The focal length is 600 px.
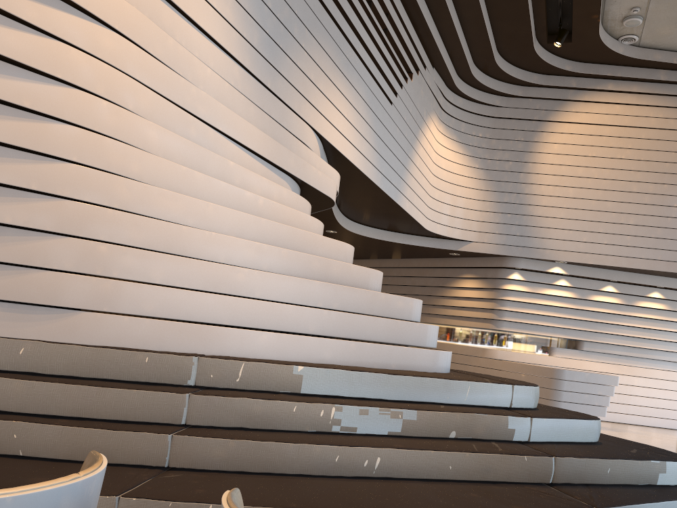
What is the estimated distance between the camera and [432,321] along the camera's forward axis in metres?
11.9

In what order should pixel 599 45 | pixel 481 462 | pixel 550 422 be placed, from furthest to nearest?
pixel 599 45 > pixel 550 422 > pixel 481 462

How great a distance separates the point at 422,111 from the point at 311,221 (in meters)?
4.87

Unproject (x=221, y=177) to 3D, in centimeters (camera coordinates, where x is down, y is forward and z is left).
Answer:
(-49, 394, 76)

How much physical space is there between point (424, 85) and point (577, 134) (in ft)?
10.4

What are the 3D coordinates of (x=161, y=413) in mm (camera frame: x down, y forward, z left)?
(796, 2914, 887)

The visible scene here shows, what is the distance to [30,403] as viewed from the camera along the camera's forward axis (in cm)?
276

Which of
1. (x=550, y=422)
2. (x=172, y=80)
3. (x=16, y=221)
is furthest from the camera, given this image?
(x=550, y=422)

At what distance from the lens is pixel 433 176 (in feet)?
32.3

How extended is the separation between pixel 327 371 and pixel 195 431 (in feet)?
2.85

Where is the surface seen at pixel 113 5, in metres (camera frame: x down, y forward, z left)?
(-1.25, 3.16, 1.14)

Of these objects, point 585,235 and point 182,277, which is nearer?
point 182,277

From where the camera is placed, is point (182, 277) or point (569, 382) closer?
point (182, 277)

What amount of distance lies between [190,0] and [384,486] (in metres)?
3.01

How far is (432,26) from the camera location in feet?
27.6

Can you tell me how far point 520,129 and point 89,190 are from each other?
8814 mm

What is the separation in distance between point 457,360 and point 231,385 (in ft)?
28.8

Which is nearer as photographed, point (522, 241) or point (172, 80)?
point (172, 80)

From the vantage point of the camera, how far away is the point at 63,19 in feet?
9.63

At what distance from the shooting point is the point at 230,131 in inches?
163

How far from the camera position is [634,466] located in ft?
12.1

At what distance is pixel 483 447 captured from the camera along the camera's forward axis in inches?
136

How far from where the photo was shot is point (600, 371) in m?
11.0
